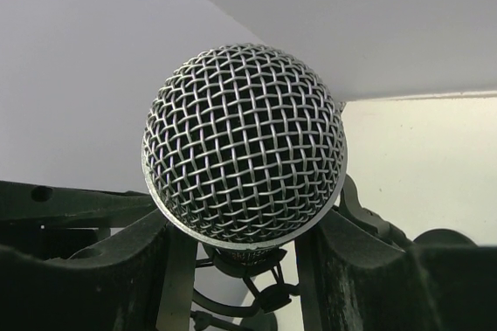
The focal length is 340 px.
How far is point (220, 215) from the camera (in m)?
0.080
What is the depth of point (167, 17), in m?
0.714
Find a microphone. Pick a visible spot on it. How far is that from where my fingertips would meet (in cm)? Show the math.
Where the fingertips would meet: at (248, 187), depth ≈ 14.9 cm
Microphone: at (244, 144), depth ≈ 7.7 cm
Forward = object depth − fingertip depth = 7.7 − 14.9 = -7.2 cm
Right of the fingertips ≈ 0.2 cm
Down from the fingertips ≈ -1.9 cm
Total distance = √(forward² + right² + down²) = √((-7.2)² + 0.2² + (-1.9)²) = 7.4 cm
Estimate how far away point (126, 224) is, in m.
0.191
